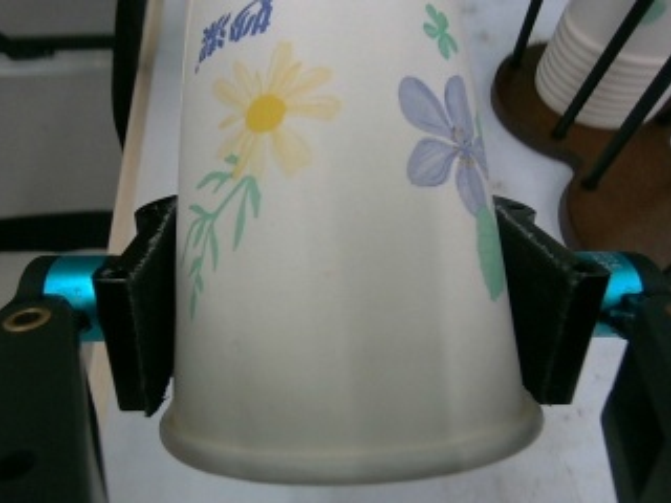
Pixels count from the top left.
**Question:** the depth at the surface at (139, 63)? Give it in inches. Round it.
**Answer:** 12 in

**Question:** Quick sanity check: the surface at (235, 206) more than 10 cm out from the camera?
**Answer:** no

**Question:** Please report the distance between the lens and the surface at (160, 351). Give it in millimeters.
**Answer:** 82 mm

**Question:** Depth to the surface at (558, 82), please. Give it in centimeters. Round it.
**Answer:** 28 cm

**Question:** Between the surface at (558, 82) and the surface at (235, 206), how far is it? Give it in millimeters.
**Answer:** 267 mm

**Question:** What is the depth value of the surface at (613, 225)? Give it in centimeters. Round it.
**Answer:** 24 cm

